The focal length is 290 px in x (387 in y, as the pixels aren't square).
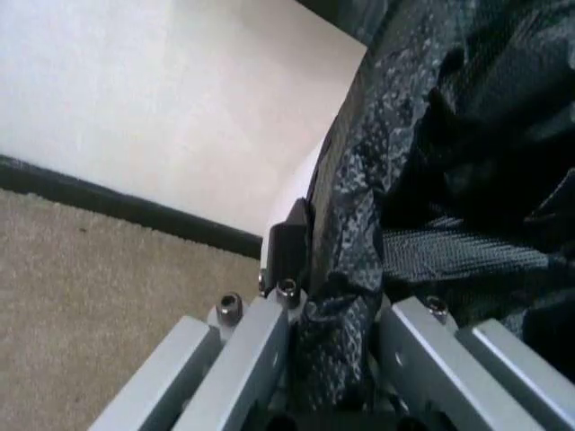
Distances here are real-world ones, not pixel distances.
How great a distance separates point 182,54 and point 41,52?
15.6 cm

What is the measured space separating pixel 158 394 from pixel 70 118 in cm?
43.4

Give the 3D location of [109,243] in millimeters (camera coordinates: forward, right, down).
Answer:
(489, -302, 36)

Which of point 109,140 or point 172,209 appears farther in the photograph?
point 172,209

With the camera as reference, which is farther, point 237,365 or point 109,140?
point 109,140

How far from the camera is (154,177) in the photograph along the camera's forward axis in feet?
1.55

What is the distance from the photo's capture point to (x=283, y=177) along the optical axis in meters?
0.51

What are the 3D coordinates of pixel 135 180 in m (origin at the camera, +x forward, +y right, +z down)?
(0.471, -0.247, -0.042)

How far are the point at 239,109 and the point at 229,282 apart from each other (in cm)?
28.1

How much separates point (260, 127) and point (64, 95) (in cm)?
25.4

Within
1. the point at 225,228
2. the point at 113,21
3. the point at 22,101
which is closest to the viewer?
the point at 113,21

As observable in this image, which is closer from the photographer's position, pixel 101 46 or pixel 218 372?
pixel 218 372

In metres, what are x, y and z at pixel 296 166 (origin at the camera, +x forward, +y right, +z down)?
(0.496, 0.017, -0.063)

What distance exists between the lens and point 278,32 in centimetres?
34.9

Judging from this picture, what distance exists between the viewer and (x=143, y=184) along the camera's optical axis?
479 mm

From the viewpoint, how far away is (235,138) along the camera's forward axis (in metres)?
0.44

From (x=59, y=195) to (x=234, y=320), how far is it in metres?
0.51

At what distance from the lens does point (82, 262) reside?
455 millimetres

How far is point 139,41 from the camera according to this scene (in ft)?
1.10

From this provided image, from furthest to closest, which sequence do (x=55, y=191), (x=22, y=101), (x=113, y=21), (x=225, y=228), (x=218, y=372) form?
(x=225, y=228) > (x=55, y=191) > (x=22, y=101) > (x=113, y=21) > (x=218, y=372)

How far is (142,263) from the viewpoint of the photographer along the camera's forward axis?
1.661 feet

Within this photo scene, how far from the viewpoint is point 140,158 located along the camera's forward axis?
44.3 centimetres

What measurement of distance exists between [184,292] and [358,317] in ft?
1.64
